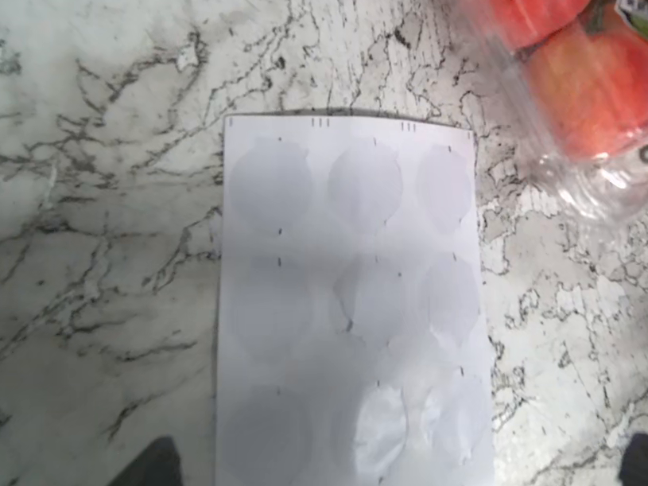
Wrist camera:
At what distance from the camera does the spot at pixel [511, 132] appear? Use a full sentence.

The depth of the spot at pixel [511, 132] is 6.1 inches.

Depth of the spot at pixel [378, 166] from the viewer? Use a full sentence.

In camera coordinates, the spot at pixel [378, 166] has a depth of 5.7 inches.

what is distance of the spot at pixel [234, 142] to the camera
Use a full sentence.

The spot at pixel [234, 142] lies at roughly 5.3 inches from the camera.

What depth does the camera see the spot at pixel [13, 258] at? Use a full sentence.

The spot at pixel [13, 258] has a depth from the camera of 5.0 inches.

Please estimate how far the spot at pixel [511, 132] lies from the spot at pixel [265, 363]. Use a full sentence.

Measured point to point, the spot at pixel [511, 132] and the spot at pixel [265, 363] are 3.7 inches apart.

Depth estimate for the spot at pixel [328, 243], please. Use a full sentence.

The photo places the spot at pixel [328, 243] at a depth of 5.6 inches.

